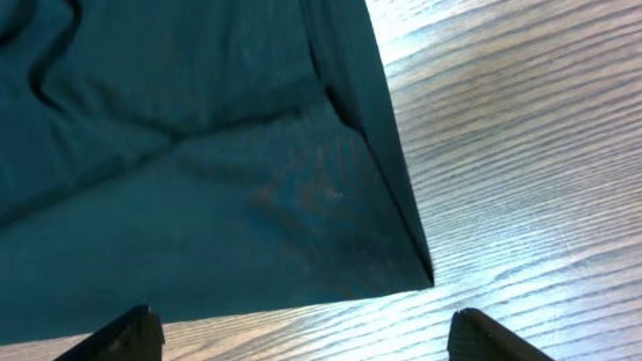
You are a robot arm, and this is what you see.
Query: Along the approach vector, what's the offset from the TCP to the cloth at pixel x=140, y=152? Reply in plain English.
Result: Something like 0.220 meters.
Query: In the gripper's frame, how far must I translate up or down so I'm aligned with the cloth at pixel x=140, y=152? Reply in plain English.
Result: It's 0.049 meters down in the gripper's frame.
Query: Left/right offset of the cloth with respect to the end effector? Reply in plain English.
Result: For the cloth: 0.119 meters to the left.
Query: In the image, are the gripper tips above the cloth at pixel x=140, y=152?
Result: No.
